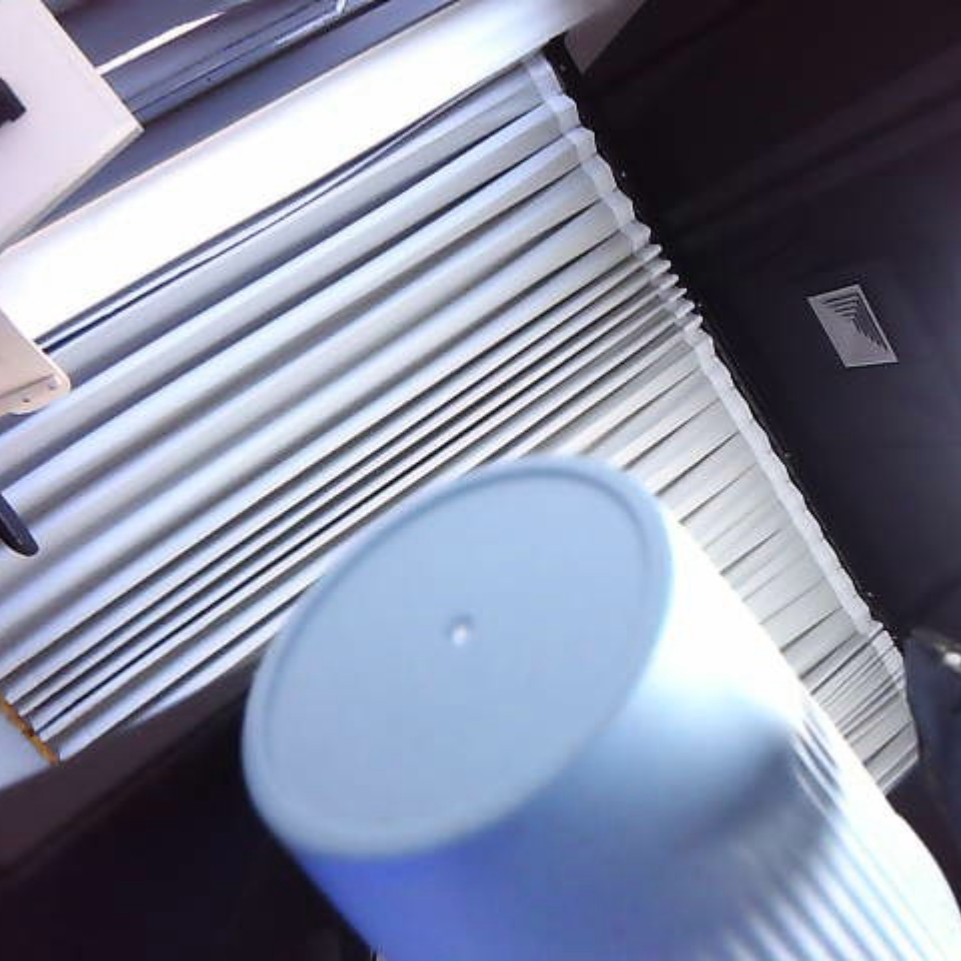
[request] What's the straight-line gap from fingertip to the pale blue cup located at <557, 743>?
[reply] 4 cm
